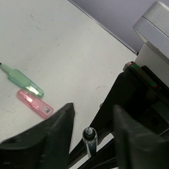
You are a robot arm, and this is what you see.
[INFO] lateral correction for the mint marker at 23,80: left
[INFO] fingers to the mint marker at 23,80 forward along the gripper's axis: 18.5cm
